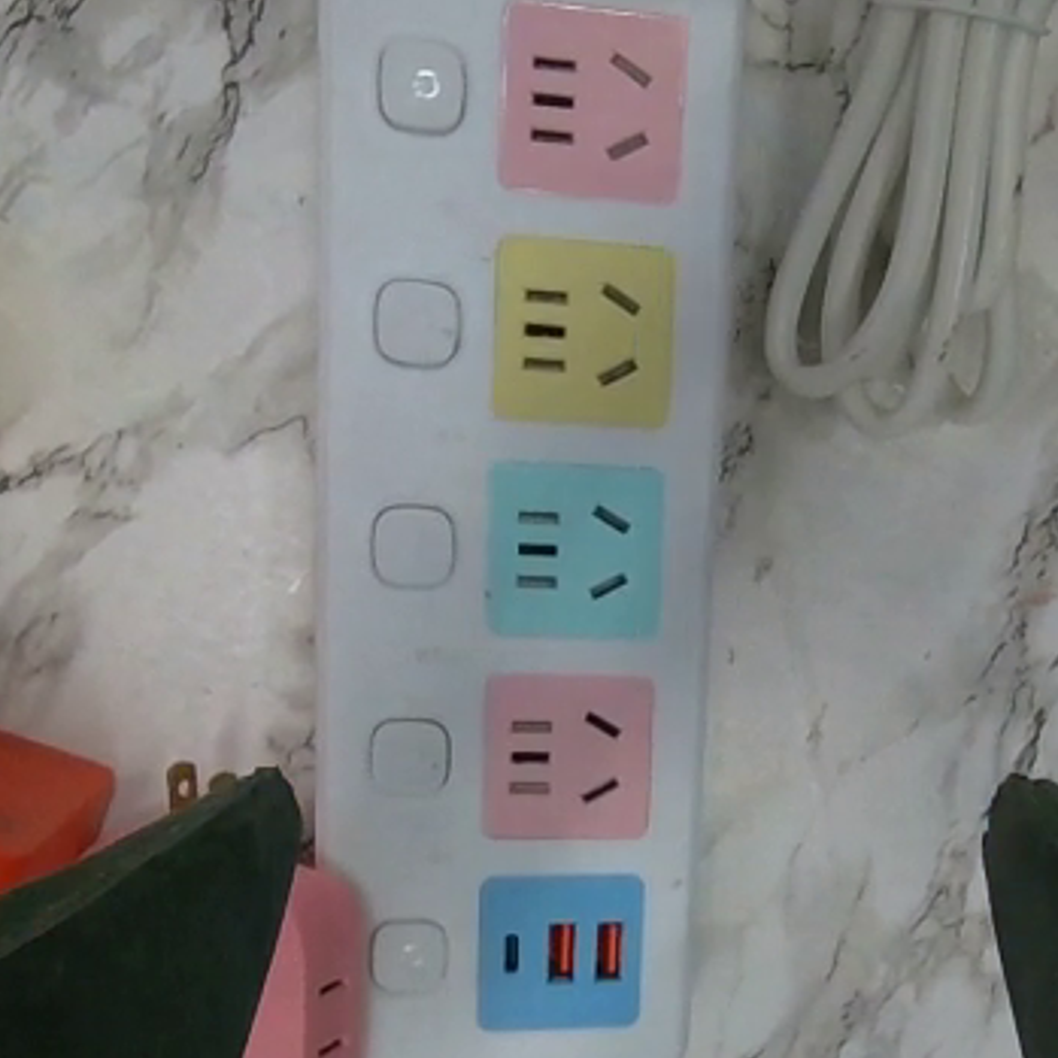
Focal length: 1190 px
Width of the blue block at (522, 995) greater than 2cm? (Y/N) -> Y
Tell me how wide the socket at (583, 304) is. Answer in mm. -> Approx. 33mm
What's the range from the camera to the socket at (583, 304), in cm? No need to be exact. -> Approx. 23cm
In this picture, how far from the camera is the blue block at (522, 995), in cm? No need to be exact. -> Approx. 25cm
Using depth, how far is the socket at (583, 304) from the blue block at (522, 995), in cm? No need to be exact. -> Approx. 14cm
